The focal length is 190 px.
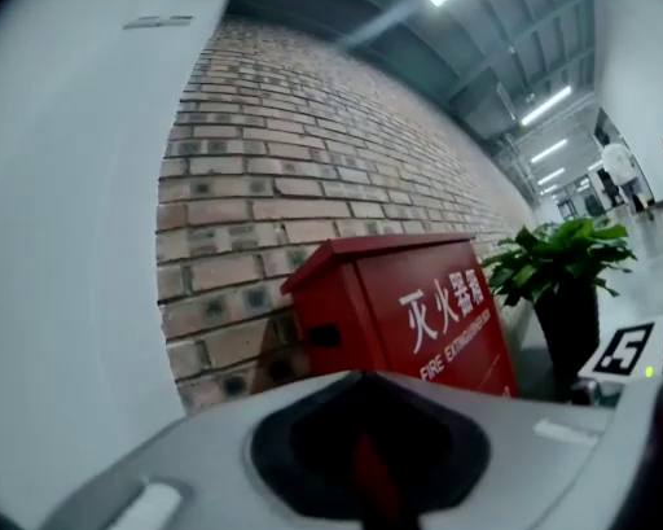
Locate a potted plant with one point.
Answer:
(565, 265)

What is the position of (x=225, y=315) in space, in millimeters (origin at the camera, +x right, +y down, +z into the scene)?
(-174, 81, 297)

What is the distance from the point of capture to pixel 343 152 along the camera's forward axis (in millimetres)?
586

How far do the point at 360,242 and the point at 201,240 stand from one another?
292 mm

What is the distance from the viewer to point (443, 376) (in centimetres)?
19.0

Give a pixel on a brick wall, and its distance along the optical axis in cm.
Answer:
(281,141), 48.5 cm

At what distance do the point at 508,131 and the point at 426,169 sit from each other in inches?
128.15

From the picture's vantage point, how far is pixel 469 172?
1306 mm

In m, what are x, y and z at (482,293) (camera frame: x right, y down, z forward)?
(0.282, 0.052, 0.302)

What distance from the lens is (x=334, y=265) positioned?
0.19 metres

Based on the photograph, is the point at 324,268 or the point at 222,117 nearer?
the point at 324,268

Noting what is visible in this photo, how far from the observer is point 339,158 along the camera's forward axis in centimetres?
56.5

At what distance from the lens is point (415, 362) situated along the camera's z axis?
179mm

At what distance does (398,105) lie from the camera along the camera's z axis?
107.9 centimetres

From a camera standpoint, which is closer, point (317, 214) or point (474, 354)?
point (474, 354)

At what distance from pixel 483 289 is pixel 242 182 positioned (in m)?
0.54

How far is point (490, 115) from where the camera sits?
6.401ft

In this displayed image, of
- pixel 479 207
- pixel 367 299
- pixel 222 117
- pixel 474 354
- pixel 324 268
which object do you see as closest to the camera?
pixel 367 299

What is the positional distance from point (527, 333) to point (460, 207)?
88.6cm
